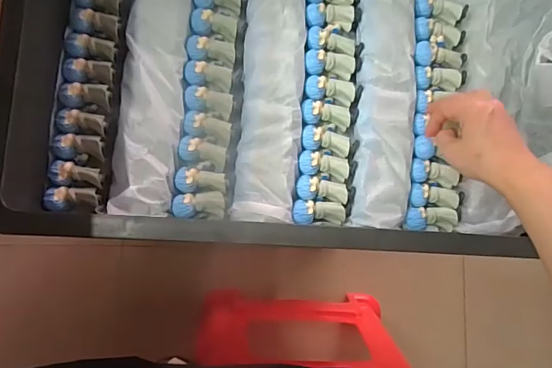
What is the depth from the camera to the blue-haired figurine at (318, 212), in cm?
46.9
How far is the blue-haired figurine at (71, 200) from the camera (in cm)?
43.4
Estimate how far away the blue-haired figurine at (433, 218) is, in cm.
48.4
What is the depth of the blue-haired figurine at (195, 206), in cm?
45.8
